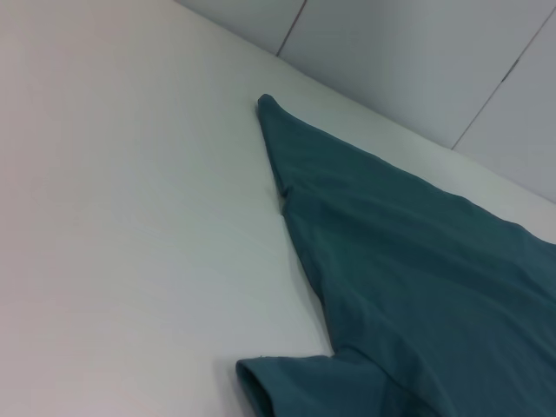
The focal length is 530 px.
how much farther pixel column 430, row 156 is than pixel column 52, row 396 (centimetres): 70.7
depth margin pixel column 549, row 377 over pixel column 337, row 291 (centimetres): 6.2
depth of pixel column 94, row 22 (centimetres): 57.5
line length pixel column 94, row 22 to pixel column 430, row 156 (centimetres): 57.0
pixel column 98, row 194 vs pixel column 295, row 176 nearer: pixel column 98, row 194
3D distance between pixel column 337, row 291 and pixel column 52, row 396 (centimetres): 19.1
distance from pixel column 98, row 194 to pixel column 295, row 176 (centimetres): 21.7
